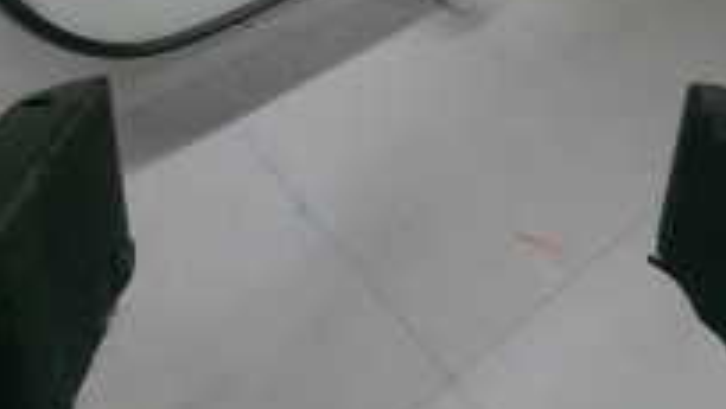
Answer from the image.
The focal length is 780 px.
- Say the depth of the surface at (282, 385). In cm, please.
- about 15.2 centimeters
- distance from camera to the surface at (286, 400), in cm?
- about 15.1 centimeters
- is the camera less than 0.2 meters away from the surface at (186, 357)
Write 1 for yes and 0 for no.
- 1
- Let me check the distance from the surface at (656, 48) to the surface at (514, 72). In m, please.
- about 0.048 meters
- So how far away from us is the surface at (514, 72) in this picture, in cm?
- about 20.9 centimeters
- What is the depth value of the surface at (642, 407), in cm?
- about 16.6 centimeters
